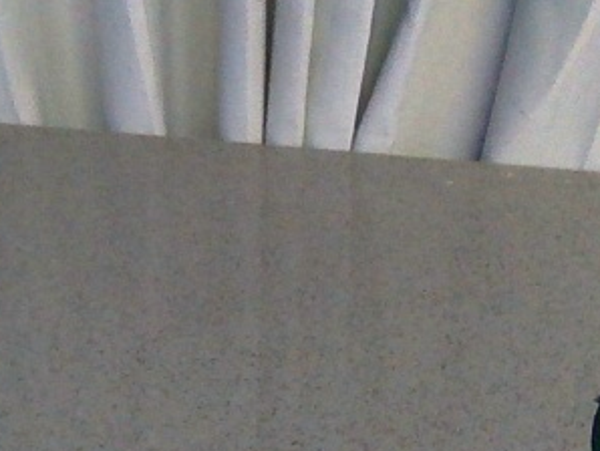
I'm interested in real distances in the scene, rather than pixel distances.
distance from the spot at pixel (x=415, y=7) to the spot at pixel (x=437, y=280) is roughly 0.200 metres
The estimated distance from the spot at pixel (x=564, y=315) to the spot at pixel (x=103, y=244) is 0.302 metres.
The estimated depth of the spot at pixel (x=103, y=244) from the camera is 0.550 metres.
